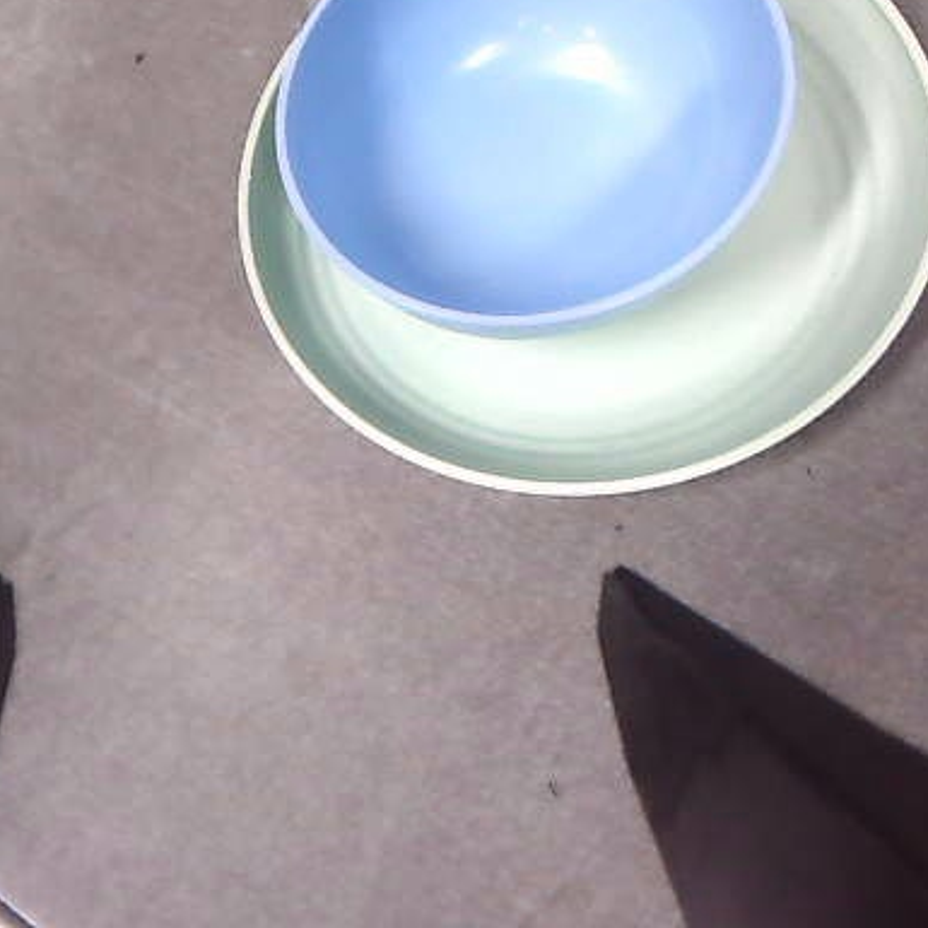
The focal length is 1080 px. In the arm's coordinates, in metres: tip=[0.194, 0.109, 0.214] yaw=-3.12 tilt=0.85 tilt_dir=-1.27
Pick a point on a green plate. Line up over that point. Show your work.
Green plate: pixel (668, 391)
Spot straight below the gripper: (519, 750)
Offset right in the image ≈ 0.050 m
Offset up in the image ≈ 0.095 m
Image right, in the arm's axes = (cos(yaw), sin(yaw)) = (cos(-3.12), sin(-3.12)) = (-1.000, -0.022)
Image up, in the arm's axes = (-sin(yaw), cos(yaw)) = (0.022, -1.000)
Move = offset right × image right + offset up × image up = 0.050 × (-1.000, -0.022) + 0.095 × (0.022, -1.000) = (-0.048, -0.096) m
Goal = tip + move = (0.194, 0.109) + (-0.048, -0.096) = (0.146, 0.013) m
Distance to move = √((-0.048)² + (-0.096)²) = 0.107 m
Lined up to begin with (within 0.02 m)? 0.107 ≥ 0.02, so no
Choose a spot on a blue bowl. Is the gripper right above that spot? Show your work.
Blue bowl: pixel (541, 90)
Spot straight below the gripper: (519, 750)
Offset right in the image ≈ 0.023 m
Offset up in the image ≈ 0.205 m
Image right, in the arm's axes = (cos(yaw), sin(yaw)) = (cos(-3.12), sin(-3.12)) = (-1.000, -0.022)
Image up, in the arm's axes = (-sin(yaw), cos(yaw)) = (0.022, -1.000)
Move = offset right × image right + offset up × image up = 0.023 × (-1.000, -0.022) + 0.205 × (0.022, -1.000) = (-0.018, -0.206) m
Goal = tip + move = (0.194, 0.109) + (-0.018, -0.206) = (0.176, -0.097) m
Distance to move = √((-0.018)² + (-0.206)²) = 0.207 m
Lined up (within 0.02 m)? 0.207 ≥ 0.02, so no
